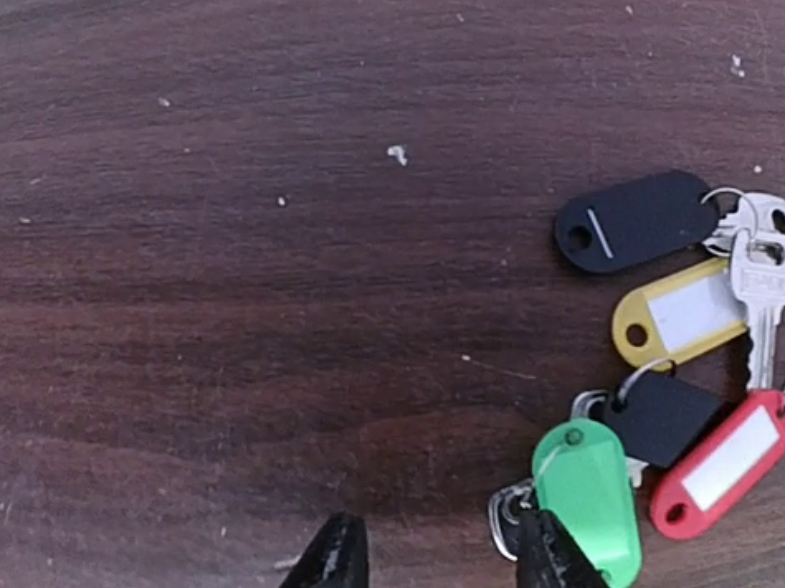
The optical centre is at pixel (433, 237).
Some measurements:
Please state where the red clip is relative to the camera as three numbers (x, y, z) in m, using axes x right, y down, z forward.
(0.073, 0.064, 0.126)

